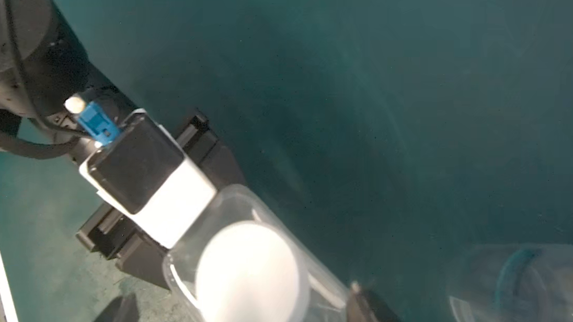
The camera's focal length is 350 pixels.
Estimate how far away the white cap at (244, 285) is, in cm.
12.9
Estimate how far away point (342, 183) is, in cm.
30.7
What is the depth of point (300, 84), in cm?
34.4
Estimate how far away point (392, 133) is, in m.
0.31
